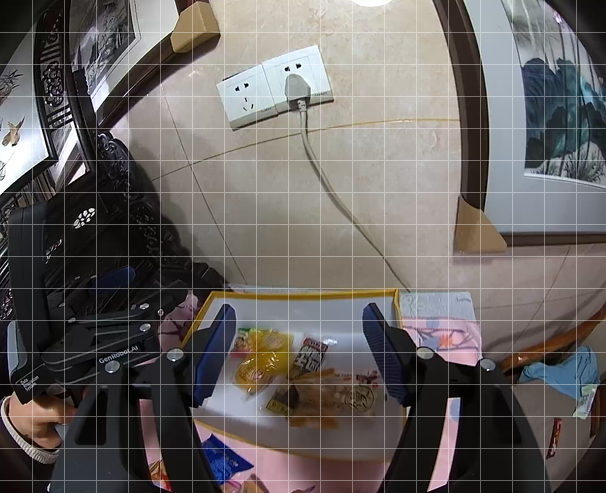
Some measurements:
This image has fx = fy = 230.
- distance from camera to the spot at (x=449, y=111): 22.5 cm
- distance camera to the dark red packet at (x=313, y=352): 36.4 cm
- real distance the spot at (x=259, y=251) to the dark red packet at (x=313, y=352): 24.3 cm
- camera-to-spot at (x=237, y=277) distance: 59.0 cm
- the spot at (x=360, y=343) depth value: 37.2 cm
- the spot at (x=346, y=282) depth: 48.1 cm
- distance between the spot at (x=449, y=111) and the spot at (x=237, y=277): 57.7 cm
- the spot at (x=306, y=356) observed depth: 36.0 cm
